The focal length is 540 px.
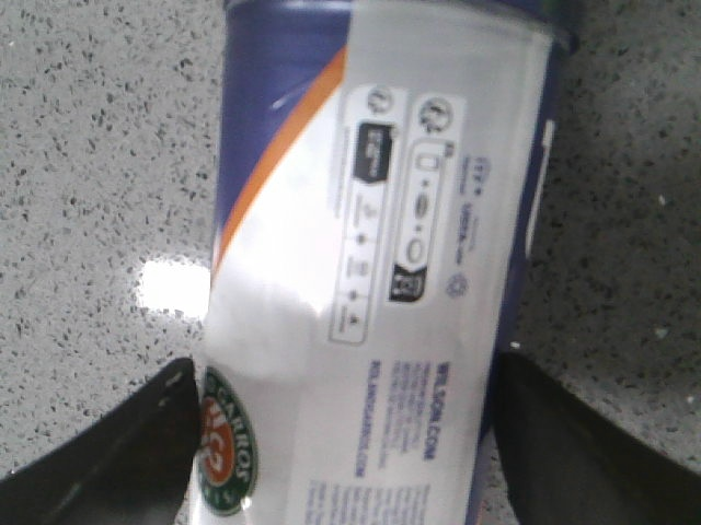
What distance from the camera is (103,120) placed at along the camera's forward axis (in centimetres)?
17.1

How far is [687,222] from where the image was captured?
0.15m

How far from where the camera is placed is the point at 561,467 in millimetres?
87

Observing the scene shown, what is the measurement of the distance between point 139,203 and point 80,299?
0.128 feet

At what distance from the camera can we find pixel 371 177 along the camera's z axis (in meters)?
0.09

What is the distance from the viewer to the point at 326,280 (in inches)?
3.58

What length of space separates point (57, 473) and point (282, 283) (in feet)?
0.14

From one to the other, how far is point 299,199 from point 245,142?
1.4 centimetres

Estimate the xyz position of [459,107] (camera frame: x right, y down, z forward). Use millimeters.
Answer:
(18, -23, 89)

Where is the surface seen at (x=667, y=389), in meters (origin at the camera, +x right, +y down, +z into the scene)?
(0.094, 0.041, 0.160)

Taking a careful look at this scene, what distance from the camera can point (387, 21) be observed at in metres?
0.08

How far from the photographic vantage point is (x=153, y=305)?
17.8 centimetres

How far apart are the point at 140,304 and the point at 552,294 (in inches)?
5.13

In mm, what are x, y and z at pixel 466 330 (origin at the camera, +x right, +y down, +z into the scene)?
(22, 15, 98)

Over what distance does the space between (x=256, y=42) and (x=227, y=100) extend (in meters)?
0.01

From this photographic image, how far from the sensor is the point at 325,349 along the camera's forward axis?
9.3 centimetres

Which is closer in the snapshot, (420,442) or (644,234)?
(420,442)

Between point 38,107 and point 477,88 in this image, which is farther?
point 38,107

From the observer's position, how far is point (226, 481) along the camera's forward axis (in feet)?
0.34

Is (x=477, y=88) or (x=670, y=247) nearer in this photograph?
(x=477, y=88)

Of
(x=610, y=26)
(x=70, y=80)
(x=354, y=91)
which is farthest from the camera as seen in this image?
(x=70, y=80)

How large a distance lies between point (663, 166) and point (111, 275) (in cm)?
17.1

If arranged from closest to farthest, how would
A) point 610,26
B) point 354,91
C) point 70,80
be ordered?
point 354,91 < point 610,26 < point 70,80
